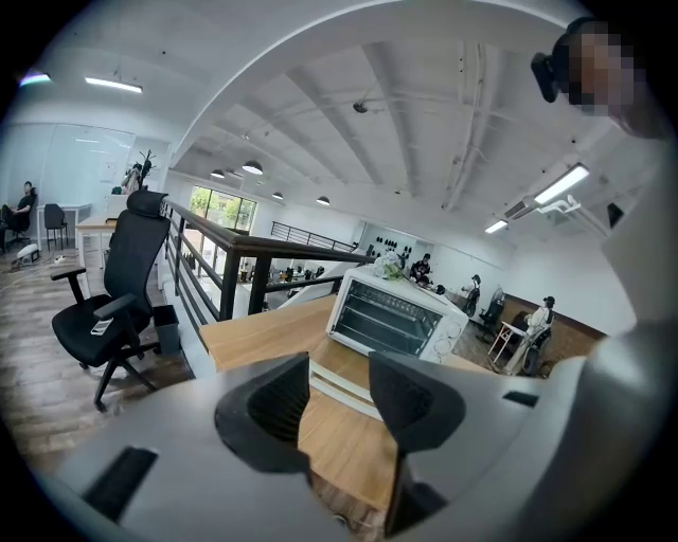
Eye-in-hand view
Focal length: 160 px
camera-to-spot at pixel column 378, row 162 distance: 4.31 m
the spot at pixel column 293, row 322 range from camera: 0.62 m
farther from lens, the spot at pixel column 349, row 151 or the spot at pixel column 388, row 197: The spot at pixel column 388, row 197
